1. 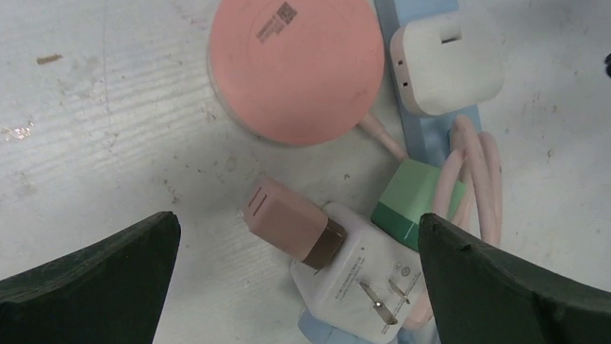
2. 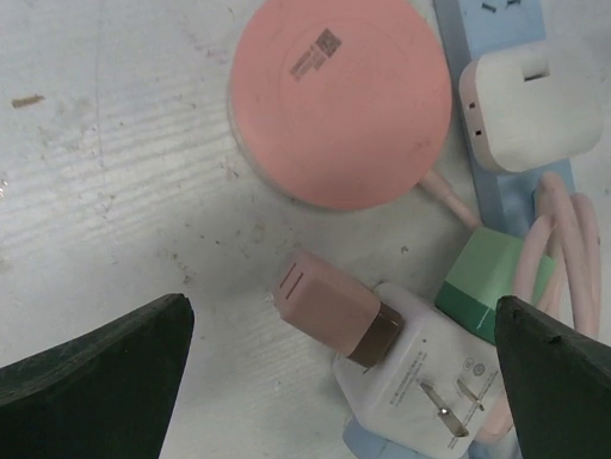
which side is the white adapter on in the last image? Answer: right
